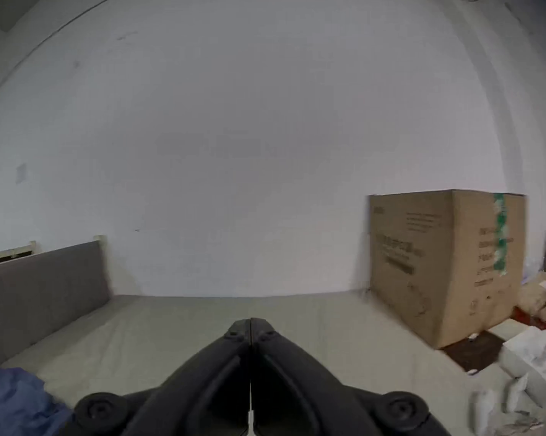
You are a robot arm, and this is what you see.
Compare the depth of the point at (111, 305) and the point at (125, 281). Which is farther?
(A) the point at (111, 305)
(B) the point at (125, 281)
B
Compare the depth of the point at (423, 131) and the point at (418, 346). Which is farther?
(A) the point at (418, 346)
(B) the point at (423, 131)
B
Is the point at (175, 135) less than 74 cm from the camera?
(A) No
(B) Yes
A
